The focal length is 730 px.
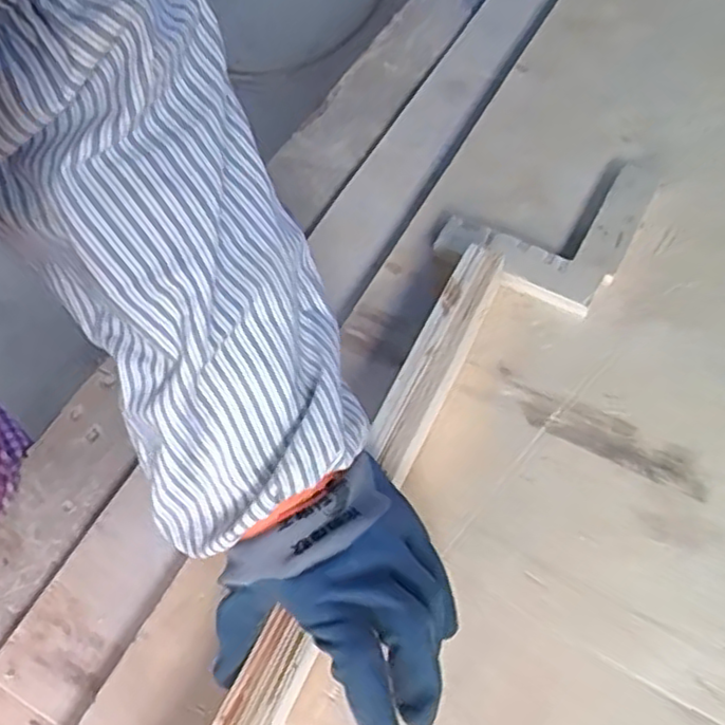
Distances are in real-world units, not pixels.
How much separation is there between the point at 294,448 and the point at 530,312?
248 mm

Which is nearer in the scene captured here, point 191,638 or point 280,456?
point 280,456

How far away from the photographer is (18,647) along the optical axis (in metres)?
0.43

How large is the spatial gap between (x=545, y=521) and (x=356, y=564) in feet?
0.47

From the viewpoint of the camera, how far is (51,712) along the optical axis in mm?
415

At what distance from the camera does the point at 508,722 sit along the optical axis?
0.39m

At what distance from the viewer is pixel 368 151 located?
2.045ft

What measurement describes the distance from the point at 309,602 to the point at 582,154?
45.1 cm

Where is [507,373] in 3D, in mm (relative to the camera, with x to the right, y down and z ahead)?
(99, 8, 493)

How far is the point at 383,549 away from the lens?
0.36m

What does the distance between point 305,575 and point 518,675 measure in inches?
5.70

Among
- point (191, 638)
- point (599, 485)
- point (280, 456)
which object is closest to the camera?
point (280, 456)

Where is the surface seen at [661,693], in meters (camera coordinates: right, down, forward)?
(0.162, 0.180, 0.396)

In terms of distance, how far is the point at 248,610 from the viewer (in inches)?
14.52

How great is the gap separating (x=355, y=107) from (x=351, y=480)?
400mm

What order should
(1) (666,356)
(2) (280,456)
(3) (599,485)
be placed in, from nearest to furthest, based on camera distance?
(2) (280,456), (3) (599,485), (1) (666,356)

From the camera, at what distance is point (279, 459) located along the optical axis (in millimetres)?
353

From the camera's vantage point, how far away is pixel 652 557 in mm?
431

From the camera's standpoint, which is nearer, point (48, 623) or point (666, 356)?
point (48, 623)

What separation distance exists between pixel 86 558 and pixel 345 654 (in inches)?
8.18

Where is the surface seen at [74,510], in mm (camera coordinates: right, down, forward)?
(-191, 98, 482)

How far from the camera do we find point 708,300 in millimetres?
524

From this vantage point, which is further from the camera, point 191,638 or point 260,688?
point 191,638
